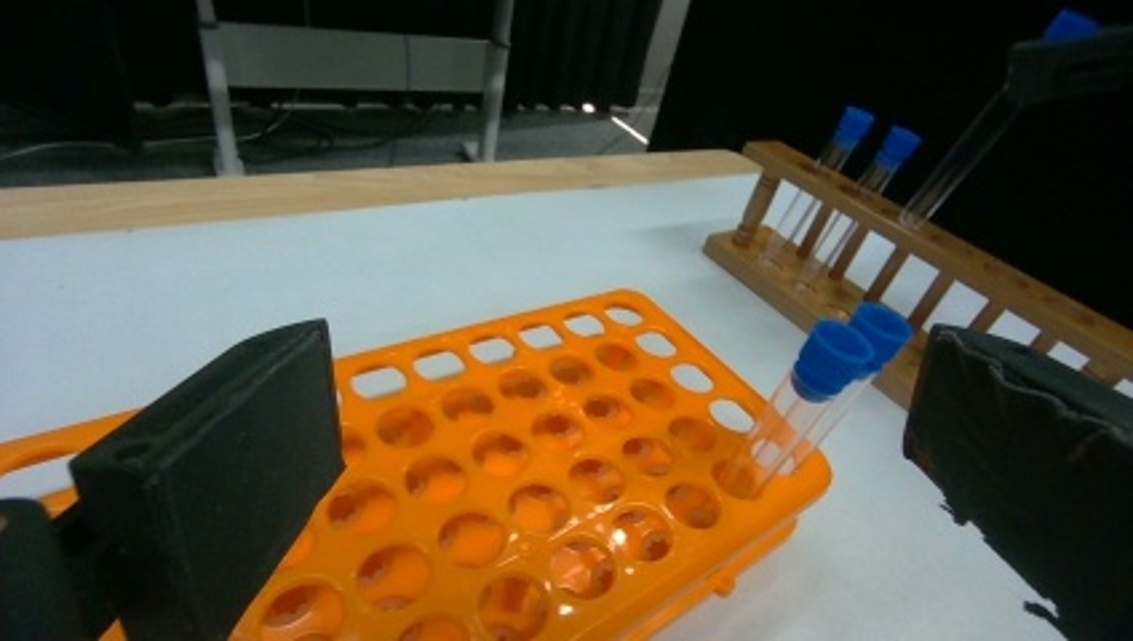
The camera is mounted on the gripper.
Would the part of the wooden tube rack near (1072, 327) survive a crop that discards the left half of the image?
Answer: yes
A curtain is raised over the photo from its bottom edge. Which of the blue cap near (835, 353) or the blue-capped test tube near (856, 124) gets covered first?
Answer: the blue cap
